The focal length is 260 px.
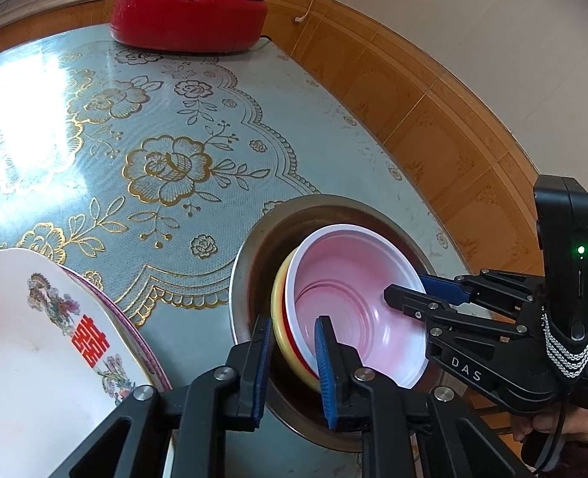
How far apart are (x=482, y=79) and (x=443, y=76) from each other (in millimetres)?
168

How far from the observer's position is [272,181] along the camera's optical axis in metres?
0.270

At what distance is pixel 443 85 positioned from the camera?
810 mm

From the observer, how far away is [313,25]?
119.1cm

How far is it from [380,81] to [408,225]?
40.69 inches

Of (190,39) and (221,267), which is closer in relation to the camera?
(221,267)

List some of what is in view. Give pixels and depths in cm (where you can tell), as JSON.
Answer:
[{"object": "steel basin", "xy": [242, 263], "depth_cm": 14.9}, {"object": "yellow bowl", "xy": [278, 297]}, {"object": "orange tiled wall", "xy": [444, 134], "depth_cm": 87.7}, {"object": "floral table cover", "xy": [165, 160], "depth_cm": 23.2}, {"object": "red bowl", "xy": [297, 349], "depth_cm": 12.4}]

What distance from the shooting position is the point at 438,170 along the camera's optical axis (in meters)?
0.939

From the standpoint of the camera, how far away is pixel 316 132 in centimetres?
36.1

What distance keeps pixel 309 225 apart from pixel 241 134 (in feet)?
0.568

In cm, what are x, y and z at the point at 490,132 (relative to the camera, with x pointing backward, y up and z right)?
(-72.1, 40.7, 72.8)

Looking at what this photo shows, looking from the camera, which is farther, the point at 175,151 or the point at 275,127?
the point at 275,127

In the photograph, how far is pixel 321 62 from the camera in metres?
1.258

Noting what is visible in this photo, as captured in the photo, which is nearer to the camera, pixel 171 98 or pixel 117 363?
pixel 117 363

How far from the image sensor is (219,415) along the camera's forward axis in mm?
61

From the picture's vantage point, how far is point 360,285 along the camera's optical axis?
19.2cm

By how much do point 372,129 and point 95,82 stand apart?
114.8 cm

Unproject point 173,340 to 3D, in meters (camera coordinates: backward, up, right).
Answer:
(-0.157, -0.068, -0.082)
